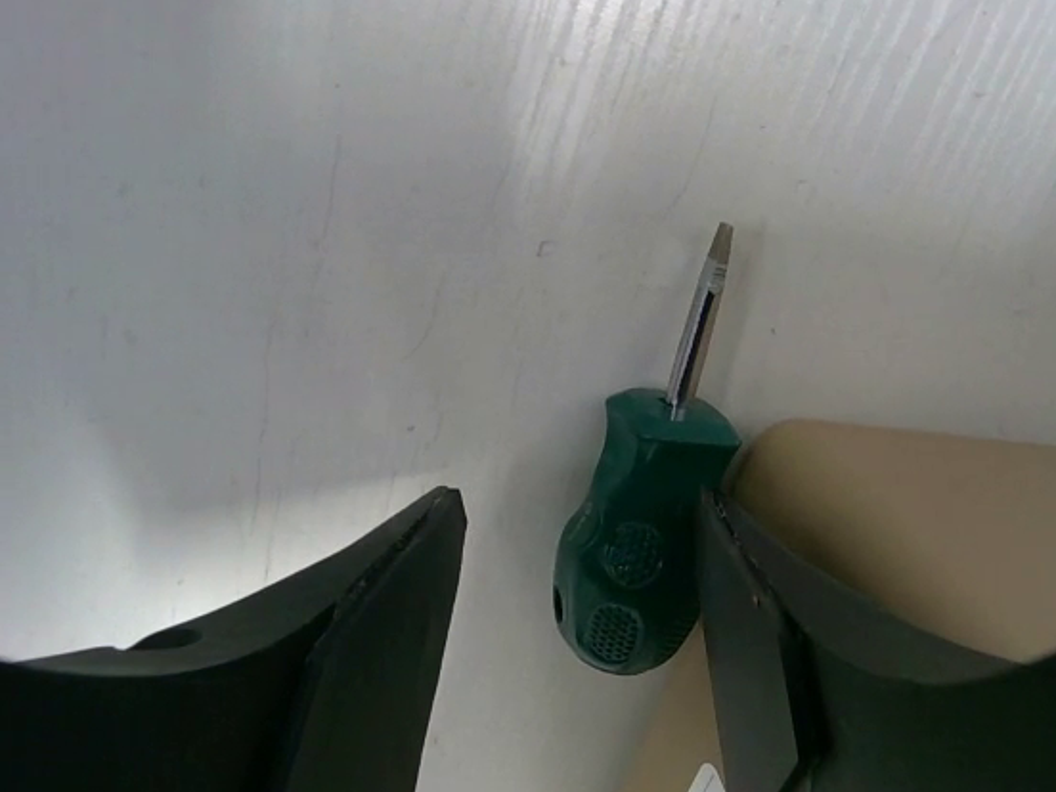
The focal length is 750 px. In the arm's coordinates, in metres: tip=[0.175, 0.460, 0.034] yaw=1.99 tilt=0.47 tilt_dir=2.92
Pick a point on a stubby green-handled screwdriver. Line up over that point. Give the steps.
Stubby green-handled screwdriver: pixel (622, 572)
Spot straight below the gripper: (571, 491)
Gap right in the image ~ 0.007 m
Gap up in the image ~ -0.013 m
Image right, in the arm's axes = (cos(yaw), sin(yaw)) = (cos(1.99), sin(1.99)) = (-0.407, 0.913)
Image up, in the arm's axes = (-sin(yaw), cos(yaw)) = (-0.913, -0.407)
Move = gap right * image right + gap up * image up = 0.007 * (-0.407, 0.913) + (-0.013) * (-0.913, -0.407) = (0.009, 0.012) m
Target = tip + move = (0.175, 0.460) + (0.009, 0.012) = (0.184, 0.472) m
Distance to move = sqrt(0.009**2 + 0.012**2) = 0.015 m
Lined up before the move (within 0.02 m)? 0.015 < 0.02, so yes
